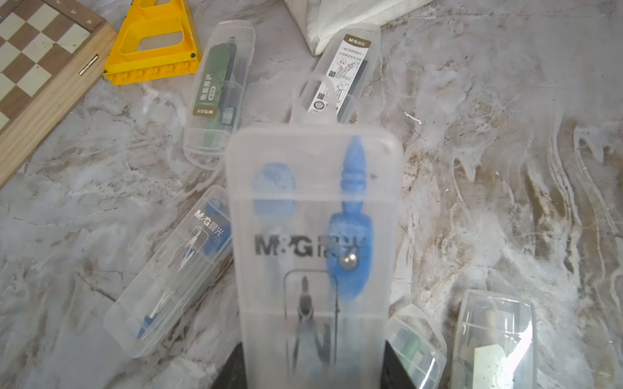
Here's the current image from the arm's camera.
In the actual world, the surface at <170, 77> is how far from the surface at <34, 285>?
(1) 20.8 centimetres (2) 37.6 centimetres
1
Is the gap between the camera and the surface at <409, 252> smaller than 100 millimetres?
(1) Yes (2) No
2
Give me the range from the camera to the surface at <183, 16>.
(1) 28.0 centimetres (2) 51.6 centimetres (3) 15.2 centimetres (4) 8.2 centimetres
1
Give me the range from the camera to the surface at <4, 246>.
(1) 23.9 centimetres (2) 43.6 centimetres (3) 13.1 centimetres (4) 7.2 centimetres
1
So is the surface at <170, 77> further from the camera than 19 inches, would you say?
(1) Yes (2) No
2
